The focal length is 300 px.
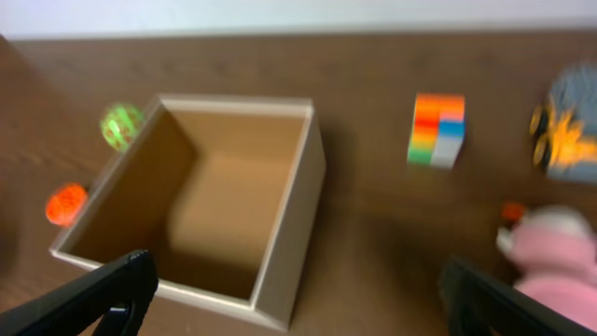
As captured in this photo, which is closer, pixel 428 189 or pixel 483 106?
pixel 428 189

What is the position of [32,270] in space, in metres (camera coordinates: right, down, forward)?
(-0.316, 0.124, 0.359)

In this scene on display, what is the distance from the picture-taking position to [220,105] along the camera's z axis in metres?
0.33

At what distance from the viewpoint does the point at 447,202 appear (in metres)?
0.31

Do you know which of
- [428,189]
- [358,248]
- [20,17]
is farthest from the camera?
[20,17]

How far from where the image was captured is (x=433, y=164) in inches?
13.46

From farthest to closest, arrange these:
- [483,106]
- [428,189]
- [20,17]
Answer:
[20,17]
[483,106]
[428,189]

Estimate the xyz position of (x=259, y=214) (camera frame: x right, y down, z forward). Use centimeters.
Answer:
(-4.1, 5.4, 34.8)

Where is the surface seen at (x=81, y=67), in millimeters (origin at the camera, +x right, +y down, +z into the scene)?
(-450, -208, 630)

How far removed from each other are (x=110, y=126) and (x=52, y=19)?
541 mm

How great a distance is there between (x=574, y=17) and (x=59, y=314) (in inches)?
24.76

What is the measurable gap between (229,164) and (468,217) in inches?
11.12

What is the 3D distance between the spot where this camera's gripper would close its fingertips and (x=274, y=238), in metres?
0.12

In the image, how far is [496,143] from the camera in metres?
0.34

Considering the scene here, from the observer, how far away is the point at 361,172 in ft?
1.16

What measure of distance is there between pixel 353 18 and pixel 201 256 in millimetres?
448

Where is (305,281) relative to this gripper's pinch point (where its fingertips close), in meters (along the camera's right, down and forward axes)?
(0.010, 0.077, 0.200)

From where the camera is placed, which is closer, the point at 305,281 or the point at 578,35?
the point at 305,281

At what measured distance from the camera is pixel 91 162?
450mm

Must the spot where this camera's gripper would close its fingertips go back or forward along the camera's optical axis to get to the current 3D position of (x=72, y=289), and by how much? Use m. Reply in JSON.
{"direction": "back", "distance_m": 0.025}

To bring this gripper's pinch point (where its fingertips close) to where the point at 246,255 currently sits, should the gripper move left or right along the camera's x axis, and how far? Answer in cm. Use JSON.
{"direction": "left", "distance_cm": 5.2}

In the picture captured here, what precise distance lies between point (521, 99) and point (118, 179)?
0.47 metres

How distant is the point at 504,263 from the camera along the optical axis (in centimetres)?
26.9

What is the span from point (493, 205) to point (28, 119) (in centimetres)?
74.8

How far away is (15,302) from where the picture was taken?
0.34 metres

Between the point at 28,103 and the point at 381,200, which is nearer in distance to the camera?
the point at 381,200

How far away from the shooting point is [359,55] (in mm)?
480
